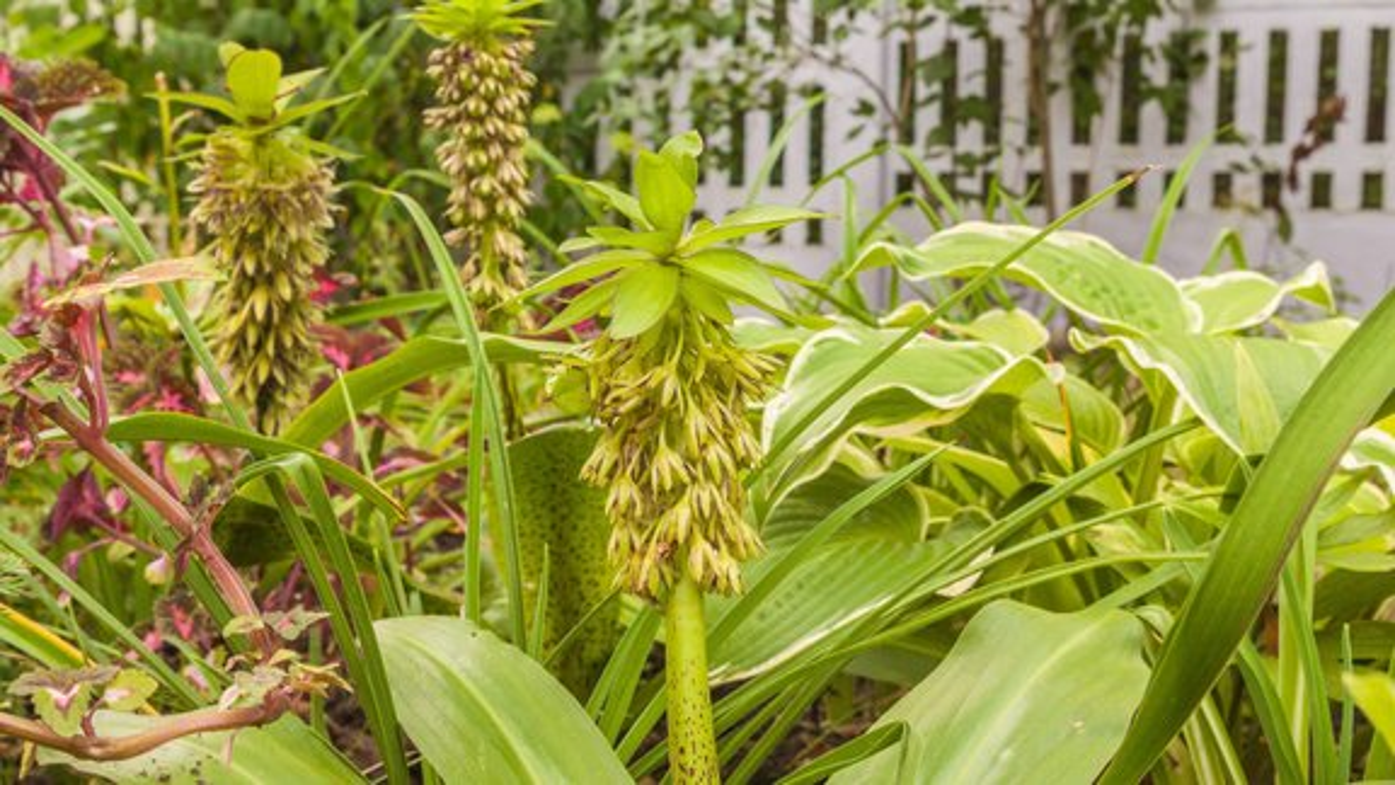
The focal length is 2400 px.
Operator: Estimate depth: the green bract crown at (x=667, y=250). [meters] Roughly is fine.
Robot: 0.76 m
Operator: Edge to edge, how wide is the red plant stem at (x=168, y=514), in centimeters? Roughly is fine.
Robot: 1 cm
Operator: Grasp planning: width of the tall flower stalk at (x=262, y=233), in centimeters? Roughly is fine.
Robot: 6 cm
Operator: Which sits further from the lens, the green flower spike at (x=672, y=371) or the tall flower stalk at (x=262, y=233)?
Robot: the tall flower stalk
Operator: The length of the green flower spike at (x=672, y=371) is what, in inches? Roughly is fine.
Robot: 6 in
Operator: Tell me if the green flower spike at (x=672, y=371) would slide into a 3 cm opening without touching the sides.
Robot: nope
